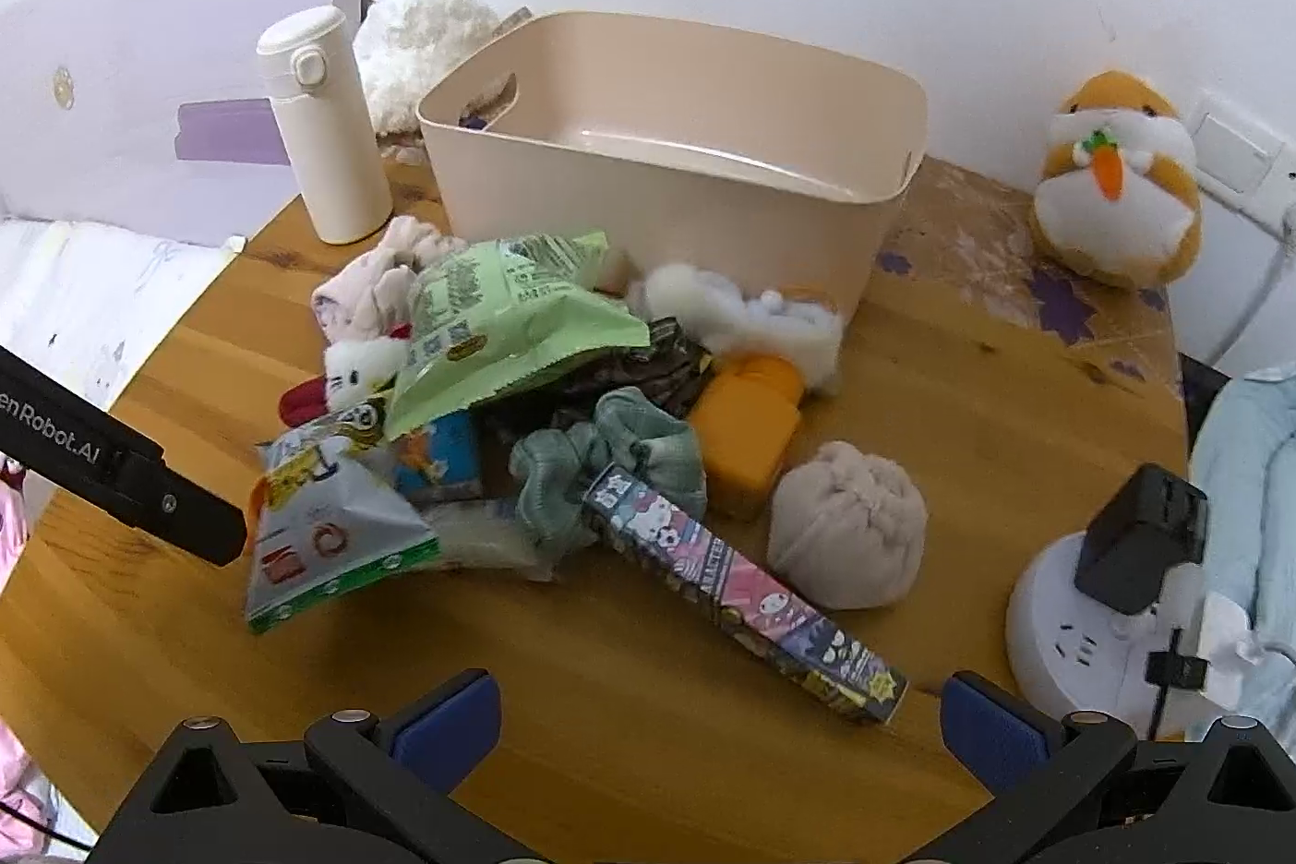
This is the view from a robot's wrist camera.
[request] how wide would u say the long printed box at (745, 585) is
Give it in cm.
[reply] 2.9 cm
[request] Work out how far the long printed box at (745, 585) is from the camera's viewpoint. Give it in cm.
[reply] 28.8 cm.
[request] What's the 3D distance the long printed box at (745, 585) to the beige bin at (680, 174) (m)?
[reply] Best guess: 0.192 m.
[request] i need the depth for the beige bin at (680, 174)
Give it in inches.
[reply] Around 11.8 in.
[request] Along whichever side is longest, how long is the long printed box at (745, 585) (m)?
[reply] 0.160 m.
